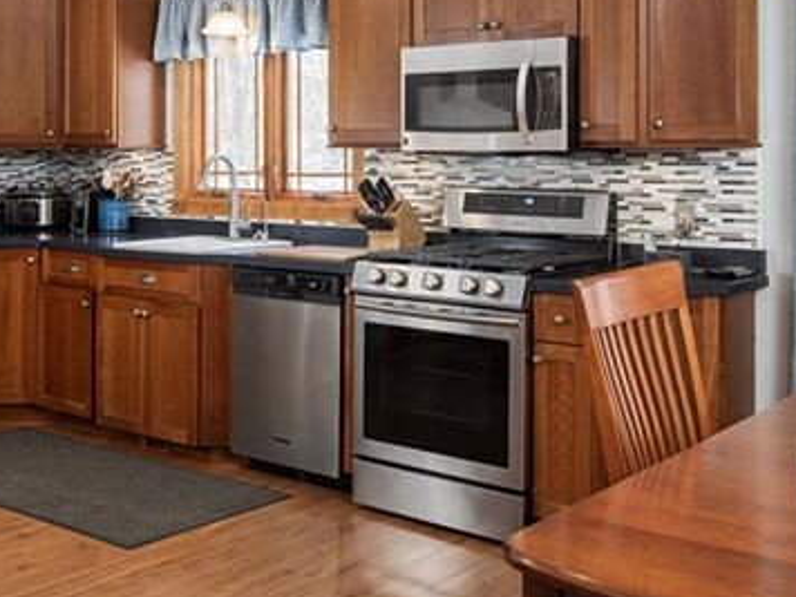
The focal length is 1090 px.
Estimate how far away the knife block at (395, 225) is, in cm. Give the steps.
Opposite edges: (366, 245), (424, 229)
Actual span ≈ 24.4 cm
Apparent span = √((424 − 366)² + (245 − 229)²) = 60 px
Depth = focal length × actual span / apparent span = 1090 × 24.4 / 60 = 443.3 cm
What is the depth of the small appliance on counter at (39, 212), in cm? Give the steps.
Opposite edges: (0, 209), (70, 209)
Actual span ≈ 37.5 cm
Apparent span = 70 − 0 = 70 px
Depth = focal length × actual span / apparent span = 1090 × 37.5 / 70 = 583.9 cm
